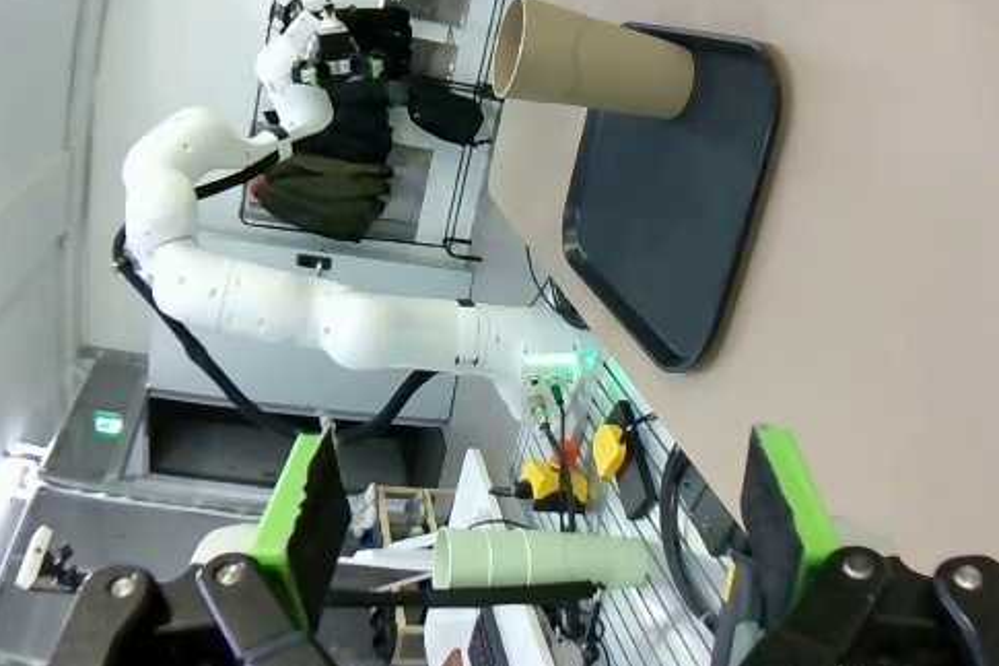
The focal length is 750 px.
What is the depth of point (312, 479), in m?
0.123
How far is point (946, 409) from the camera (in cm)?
32.7
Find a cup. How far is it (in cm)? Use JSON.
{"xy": [559, 54], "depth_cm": 56.7}
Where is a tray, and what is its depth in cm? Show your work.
Position in the image: (660, 217)
Endpoints: (631, 332), (705, 36)
Apparent span = sqrt((705 - 631)^2 + (332 - 36)^2) = 305 px
Actual span: about 26.2 cm
Distance from the camera = focal length * actual span / apparent span = 750 * 26.2 / 305 = 64.4 cm
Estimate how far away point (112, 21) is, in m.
3.700
